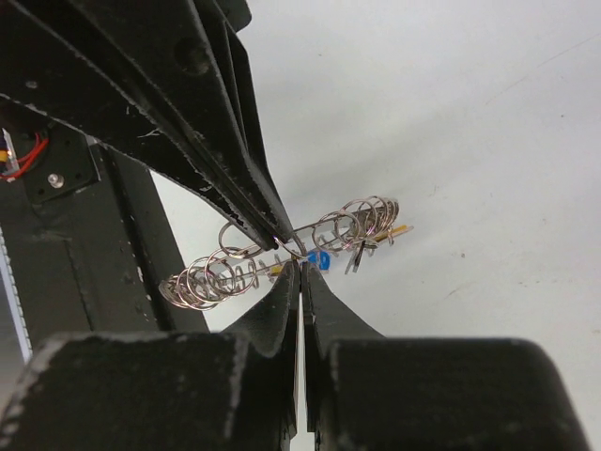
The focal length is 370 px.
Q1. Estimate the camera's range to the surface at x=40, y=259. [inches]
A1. Estimated at 14.1 in.

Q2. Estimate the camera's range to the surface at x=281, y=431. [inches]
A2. Estimated at 2.8 in.

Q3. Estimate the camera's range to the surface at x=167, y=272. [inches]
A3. Estimated at 14.1 in.

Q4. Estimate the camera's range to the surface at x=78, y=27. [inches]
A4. Estimated at 3.2 in.

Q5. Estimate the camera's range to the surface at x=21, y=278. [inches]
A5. Estimated at 14.0 in.

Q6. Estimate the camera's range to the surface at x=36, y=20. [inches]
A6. Estimated at 3.0 in.

